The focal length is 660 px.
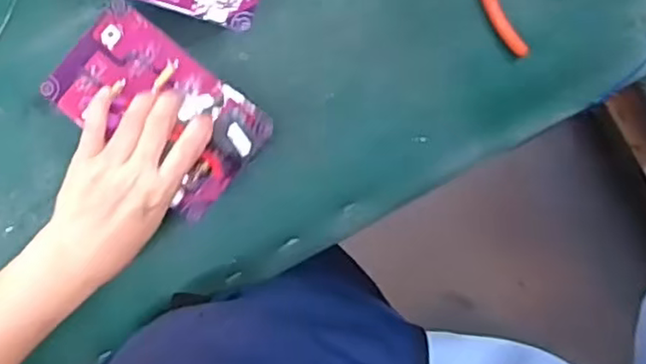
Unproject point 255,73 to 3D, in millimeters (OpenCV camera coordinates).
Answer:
(-52, -83, 507)

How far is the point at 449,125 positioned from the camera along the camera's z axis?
0.536 metres

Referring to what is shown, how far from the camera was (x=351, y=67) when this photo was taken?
1.692ft

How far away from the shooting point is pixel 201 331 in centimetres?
33.5

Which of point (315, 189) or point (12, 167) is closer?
point (12, 167)

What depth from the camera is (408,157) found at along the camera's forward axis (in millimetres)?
531

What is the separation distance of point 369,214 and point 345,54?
123mm

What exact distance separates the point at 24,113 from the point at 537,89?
0.387 metres

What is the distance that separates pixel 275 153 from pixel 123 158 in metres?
0.161

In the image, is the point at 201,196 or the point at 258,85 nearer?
the point at 201,196

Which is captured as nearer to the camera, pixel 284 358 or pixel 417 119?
pixel 284 358

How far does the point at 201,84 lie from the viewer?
0.435 m

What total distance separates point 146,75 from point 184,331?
6.92 inches

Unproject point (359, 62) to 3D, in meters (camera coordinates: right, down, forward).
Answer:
(0.025, -0.091, 0.516)

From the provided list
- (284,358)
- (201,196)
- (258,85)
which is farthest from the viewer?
(258,85)

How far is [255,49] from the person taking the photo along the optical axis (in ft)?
1.650

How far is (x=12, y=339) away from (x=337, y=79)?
0.297 meters

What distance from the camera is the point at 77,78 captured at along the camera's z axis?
1.359 feet

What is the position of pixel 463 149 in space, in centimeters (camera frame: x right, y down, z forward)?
(10.1, -2.7, 54.3)

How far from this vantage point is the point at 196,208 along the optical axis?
43.8 cm

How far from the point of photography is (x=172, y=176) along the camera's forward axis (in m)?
0.391

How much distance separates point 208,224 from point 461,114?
20.8cm

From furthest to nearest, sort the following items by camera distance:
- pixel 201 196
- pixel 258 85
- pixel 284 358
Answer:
pixel 258 85, pixel 201 196, pixel 284 358
